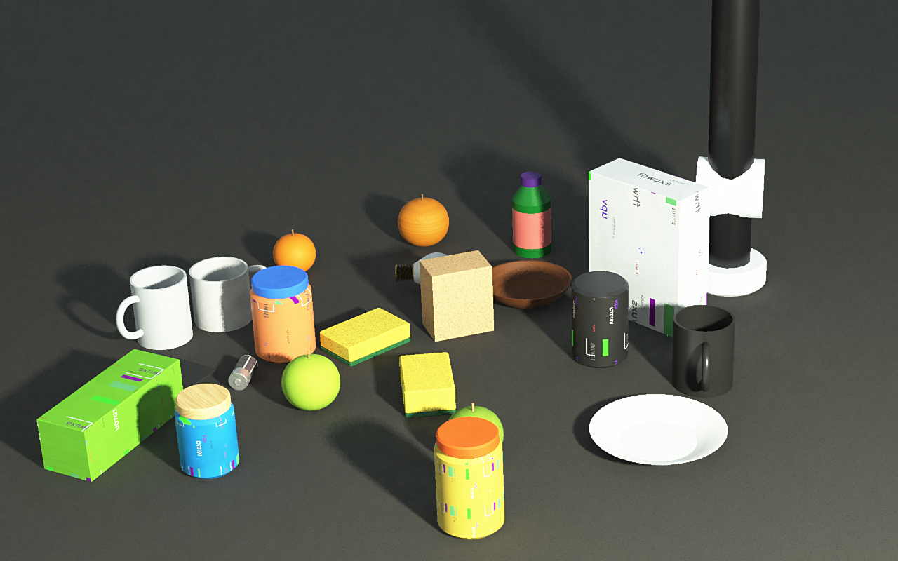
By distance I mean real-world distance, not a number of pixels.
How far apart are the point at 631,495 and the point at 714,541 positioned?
0.423ft

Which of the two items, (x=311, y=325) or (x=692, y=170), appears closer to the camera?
(x=311, y=325)

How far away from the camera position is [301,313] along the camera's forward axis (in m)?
2.403

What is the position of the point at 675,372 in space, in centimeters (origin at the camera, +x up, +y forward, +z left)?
(-11.8, 232.2, -28.9)

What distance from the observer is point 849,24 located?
3.608 metres

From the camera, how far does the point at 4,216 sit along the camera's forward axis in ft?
9.553

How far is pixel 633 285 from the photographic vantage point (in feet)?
8.121

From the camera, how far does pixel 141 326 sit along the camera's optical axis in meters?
2.476

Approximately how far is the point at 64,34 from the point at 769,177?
157.4 centimetres

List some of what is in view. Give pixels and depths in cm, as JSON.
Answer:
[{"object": "jar", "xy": [282, 314], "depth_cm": 239.1}, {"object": "mug", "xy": [703, 350], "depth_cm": 225.5}]

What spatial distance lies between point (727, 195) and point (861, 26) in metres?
1.238

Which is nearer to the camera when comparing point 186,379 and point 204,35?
point 186,379

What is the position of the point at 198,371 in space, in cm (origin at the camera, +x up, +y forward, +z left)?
(-12.1, 241.4, 33.3)

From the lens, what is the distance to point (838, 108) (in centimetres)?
320.0

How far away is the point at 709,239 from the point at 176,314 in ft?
2.459

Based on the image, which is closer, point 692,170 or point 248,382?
point 248,382

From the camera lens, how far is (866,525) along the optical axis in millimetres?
2038

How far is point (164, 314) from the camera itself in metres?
2.458
